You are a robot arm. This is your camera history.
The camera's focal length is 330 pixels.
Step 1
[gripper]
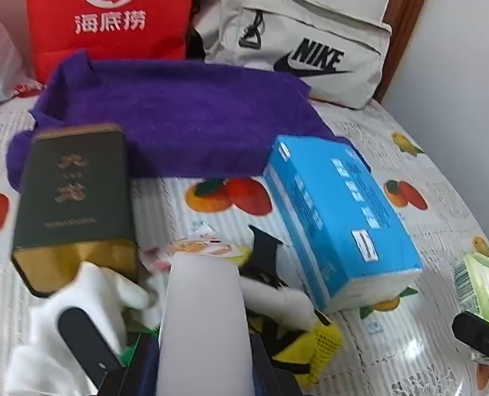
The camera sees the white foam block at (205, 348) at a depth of 0.095 m.
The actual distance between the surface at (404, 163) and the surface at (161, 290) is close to 0.425 m.
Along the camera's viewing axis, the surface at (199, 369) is 0.088 m out.
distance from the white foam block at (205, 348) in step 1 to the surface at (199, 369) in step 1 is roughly 0.008 m
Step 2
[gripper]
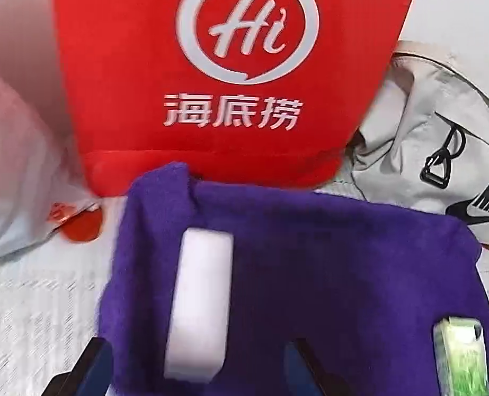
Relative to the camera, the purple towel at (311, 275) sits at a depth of 0.253 m.
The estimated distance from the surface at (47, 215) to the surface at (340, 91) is 0.243 m.
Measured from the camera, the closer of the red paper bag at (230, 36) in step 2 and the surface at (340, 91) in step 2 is the red paper bag at (230, 36) in step 2.
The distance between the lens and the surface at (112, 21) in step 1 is 0.377 m.
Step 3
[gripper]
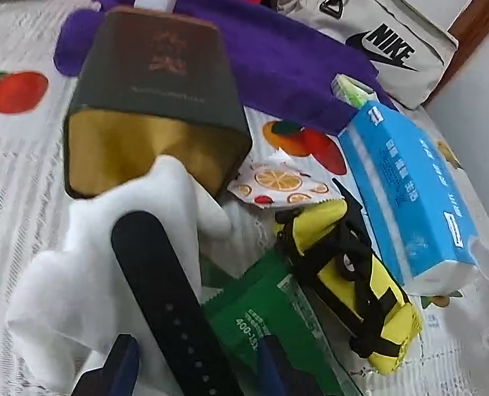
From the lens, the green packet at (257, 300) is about 0.133 m away.
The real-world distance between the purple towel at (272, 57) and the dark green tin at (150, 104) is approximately 0.273 m.
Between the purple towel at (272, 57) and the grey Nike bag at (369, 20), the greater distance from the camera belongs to the grey Nike bag.
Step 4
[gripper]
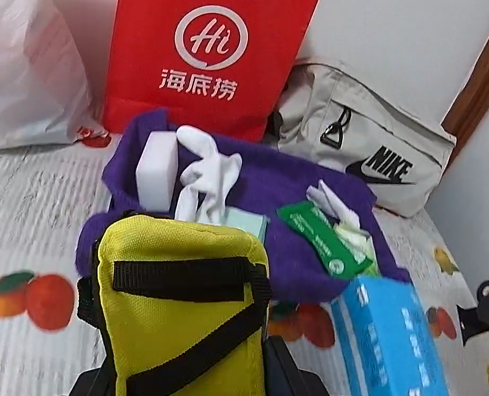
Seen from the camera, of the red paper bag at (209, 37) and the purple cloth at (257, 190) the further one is the purple cloth.
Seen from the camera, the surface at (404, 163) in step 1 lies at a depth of 0.475 m.
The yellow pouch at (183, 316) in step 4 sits 0.090 m from the camera.
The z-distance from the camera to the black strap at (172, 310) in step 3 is 0.109 m.
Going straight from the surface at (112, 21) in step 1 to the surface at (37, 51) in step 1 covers 0.113 m.
